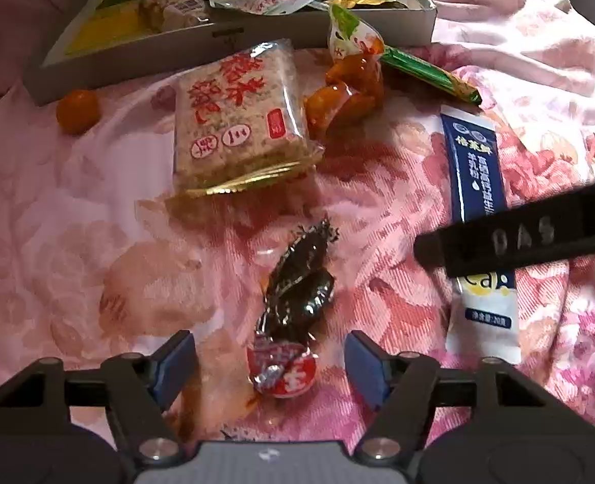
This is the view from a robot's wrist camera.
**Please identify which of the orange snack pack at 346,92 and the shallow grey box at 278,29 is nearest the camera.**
the orange snack pack

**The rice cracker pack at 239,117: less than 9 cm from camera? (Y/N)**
N

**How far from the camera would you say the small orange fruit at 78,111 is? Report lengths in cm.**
22.3 cm

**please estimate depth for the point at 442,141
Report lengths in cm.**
22.9 cm

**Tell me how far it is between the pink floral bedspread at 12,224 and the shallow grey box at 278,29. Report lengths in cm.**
22.5 cm

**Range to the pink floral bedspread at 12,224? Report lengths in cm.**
18.3 cm

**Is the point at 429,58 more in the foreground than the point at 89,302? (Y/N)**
N

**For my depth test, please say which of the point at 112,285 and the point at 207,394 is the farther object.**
the point at 112,285

